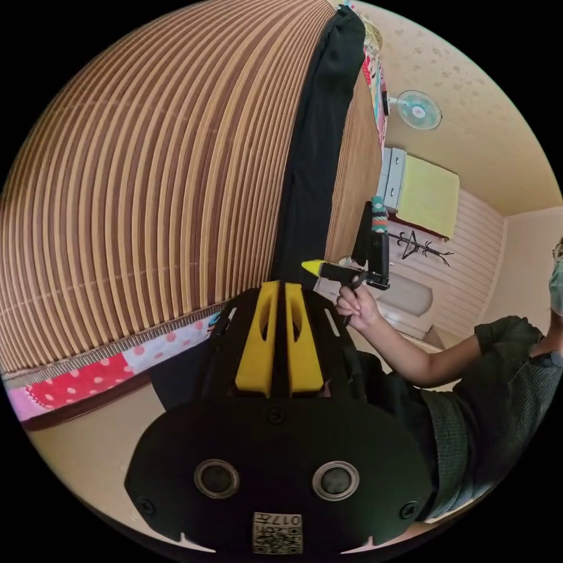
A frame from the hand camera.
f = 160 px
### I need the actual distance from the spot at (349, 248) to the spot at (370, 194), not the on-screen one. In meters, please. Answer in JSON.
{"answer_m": 0.388}

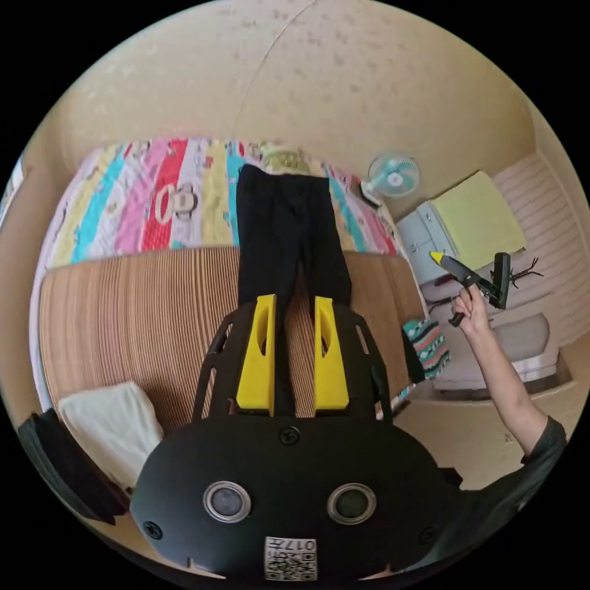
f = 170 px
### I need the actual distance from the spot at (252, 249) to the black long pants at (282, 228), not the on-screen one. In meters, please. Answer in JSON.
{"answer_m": 0.123}

